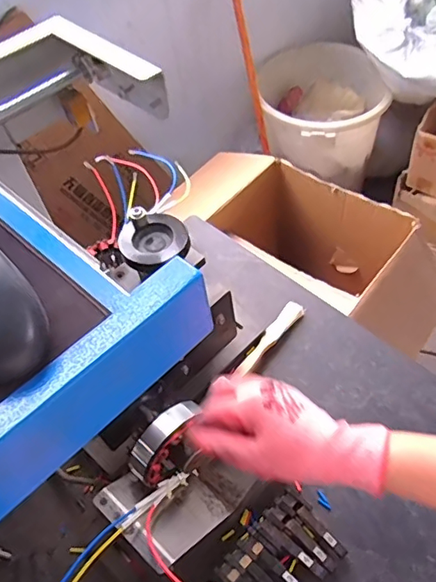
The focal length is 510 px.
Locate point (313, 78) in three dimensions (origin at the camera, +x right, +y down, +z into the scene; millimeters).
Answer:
(297, -643, 1610)

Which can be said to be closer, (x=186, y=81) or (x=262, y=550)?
(x=262, y=550)

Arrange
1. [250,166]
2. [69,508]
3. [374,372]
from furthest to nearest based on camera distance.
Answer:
1. [250,166]
2. [374,372]
3. [69,508]

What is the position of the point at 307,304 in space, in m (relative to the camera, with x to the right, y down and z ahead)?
(0.120, 0.019, 0.667)

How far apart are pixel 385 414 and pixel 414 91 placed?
1087 mm

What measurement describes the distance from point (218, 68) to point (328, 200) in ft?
1.621

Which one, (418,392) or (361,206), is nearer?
(418,392)

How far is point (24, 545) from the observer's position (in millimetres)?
516

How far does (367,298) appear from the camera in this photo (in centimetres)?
103.4

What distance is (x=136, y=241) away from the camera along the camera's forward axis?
18.14 inches

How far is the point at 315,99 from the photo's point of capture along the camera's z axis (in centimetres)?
165.0

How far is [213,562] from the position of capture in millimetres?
477

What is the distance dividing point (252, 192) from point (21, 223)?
3.270 feet

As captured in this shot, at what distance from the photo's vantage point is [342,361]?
0.614 meters

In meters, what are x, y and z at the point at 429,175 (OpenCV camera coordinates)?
(0.577, -0.310, 1.369)

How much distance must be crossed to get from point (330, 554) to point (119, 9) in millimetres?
1222

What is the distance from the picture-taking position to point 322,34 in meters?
1.719

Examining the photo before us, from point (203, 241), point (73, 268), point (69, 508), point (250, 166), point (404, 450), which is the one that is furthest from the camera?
point (250, 166)

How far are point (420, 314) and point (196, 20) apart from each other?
0.913 m

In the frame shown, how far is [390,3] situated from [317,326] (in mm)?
1028

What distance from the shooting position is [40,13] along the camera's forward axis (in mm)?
1128

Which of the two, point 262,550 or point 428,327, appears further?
point 428,327

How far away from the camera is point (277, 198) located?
4.355ft
